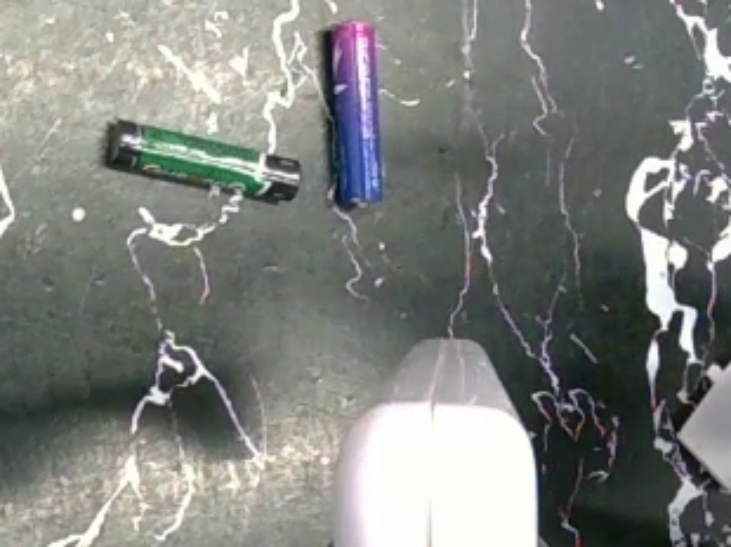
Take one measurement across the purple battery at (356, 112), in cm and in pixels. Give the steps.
Physical size ≈ 4.2 cm
Opposite edges: (353, 22), (360, 203)
Apparent size = sqrt((360 - 353)^2 + (203 - 22)^2) = 181 px
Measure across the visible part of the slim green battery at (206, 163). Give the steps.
Physical size ≈ 4.4 cm
Opposite edges: (107, 142), (301, 183)
Apparent size = sqrt((301 - 107)^2 + (183 - 142)^2) = 198 px
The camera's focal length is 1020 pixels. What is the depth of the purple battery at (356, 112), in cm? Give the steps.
Distance from the camera = focal length * physical size / apparent size = 1020 * 4.2 / 181 = 23.7 cm
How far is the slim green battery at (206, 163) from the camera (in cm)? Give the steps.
Distance from the camera = focal length * physical size / apparent size = 1020 * 4.4 / 198 = 22.7 cm
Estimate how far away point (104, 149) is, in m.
0.227
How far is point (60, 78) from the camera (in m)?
0.220
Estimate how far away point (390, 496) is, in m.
0.085
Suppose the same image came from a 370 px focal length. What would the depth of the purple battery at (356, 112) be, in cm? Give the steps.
Distance from the camera = focal length * physical size / apparent size = 370 * 4.2 / 181 = 8.6 cm
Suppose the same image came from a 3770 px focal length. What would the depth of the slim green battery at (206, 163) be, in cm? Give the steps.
Distance from the camera = focal length * physical size / apparent size = 3770 * 4.4 / 198 = 83.8 cm
